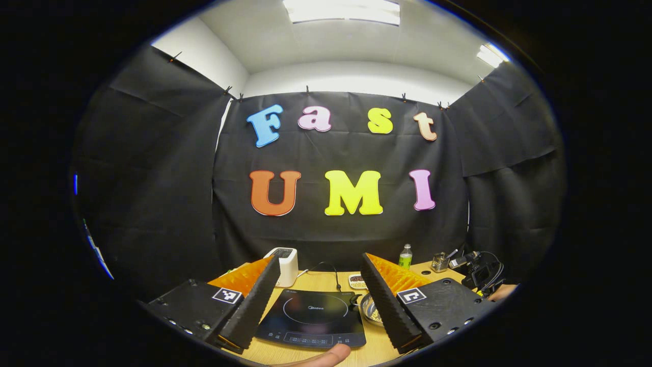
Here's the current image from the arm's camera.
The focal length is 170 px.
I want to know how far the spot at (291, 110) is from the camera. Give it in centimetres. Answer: ~96.8 cm
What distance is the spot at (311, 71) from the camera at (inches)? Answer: ~51.3 in
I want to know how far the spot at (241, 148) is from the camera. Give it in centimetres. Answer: ~89.8 cm
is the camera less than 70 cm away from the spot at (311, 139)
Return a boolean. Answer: false
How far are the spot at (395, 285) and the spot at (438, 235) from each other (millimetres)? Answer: ~1032 mm
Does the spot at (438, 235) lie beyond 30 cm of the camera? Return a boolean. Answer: true
